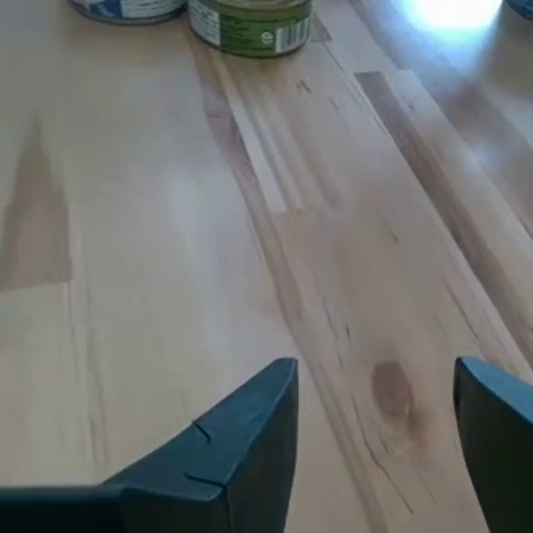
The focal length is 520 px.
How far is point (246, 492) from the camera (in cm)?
6.4
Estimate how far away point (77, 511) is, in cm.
3.4
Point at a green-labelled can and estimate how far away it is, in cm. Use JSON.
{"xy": [257, 29], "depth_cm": 32.5}
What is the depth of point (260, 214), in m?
0.261
